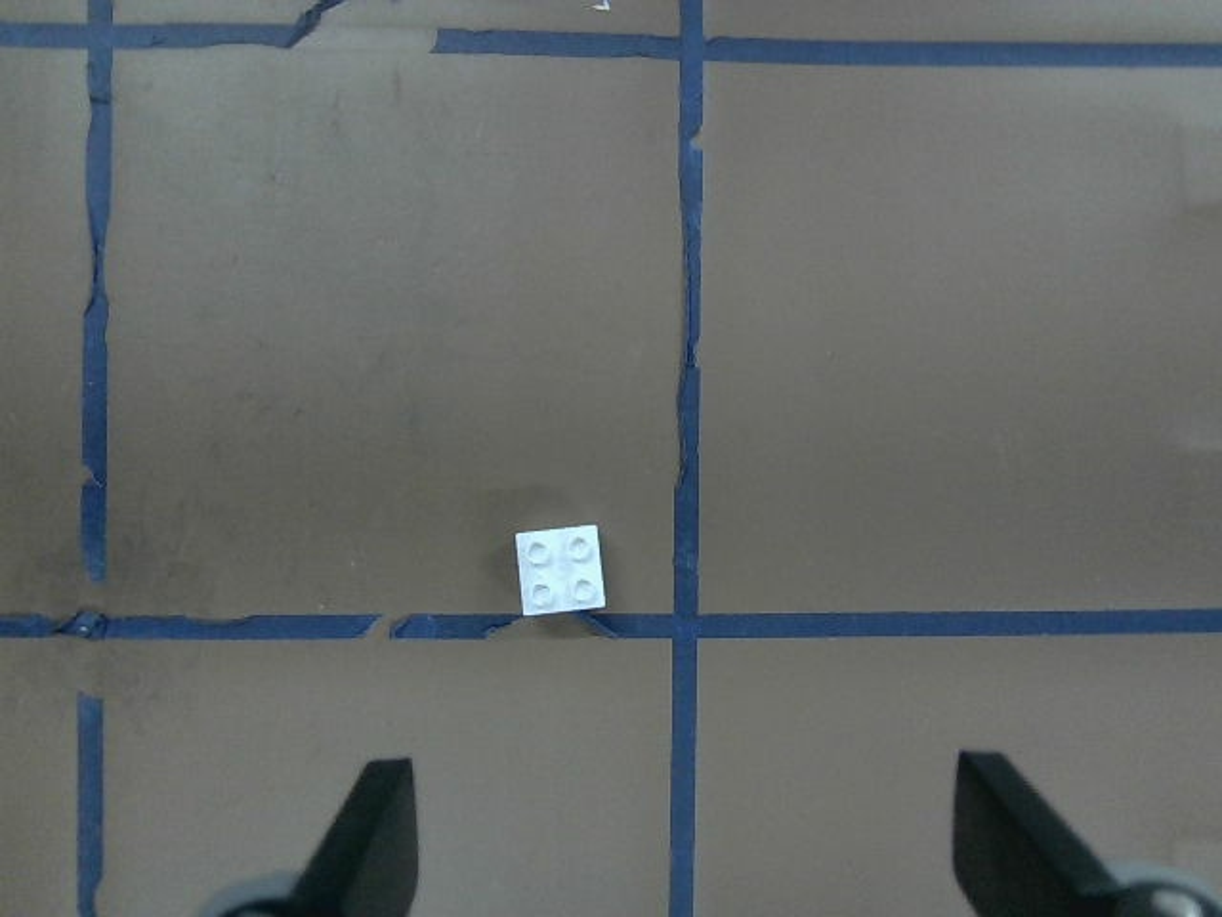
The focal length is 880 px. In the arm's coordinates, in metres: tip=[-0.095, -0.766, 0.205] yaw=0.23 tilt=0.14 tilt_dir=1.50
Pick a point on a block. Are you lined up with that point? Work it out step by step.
Block: at (558, 558)
Where the gripper would land: (626, 623)
Error right in the picture ≈ -0.027 m
Error up in the picture ≈ 0.029 m
Picture right, in the arm's axes = (cos(yaw), sin(yaw)) = (cos(0.23), sin(0.23)) = (0.974, 0.228)
Picture up, in the arm's axes = (-sin(yaw), cos(yaw)) = (-0.228, 0.974)
Move = error right × picture right + error up × picture up = -0.027 × (0.974, 0.228) + 0.029 × (-0.228, 0.974) = (-0.033, 0.022) m
New position = tip + move = (-0.095, -0.766) + (-0.033, 0.022) = (-0.128, -0.744) m
Distance to move = √((-0.033)² + 0.022²) = 0.040 m
Lined up (within 0.02 m)? 0.040 ≥ 0.02, so no
